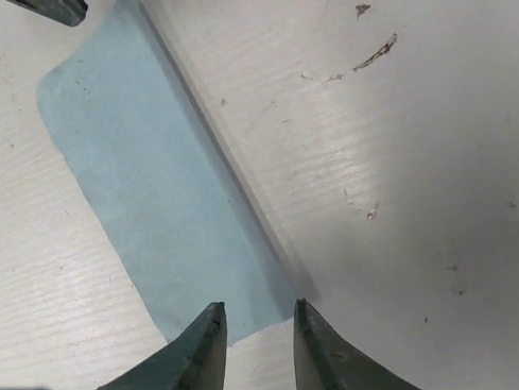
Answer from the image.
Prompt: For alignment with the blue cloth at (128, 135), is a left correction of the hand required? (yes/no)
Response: yes

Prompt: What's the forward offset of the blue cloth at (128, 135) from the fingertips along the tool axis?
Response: 8.0 centimetres

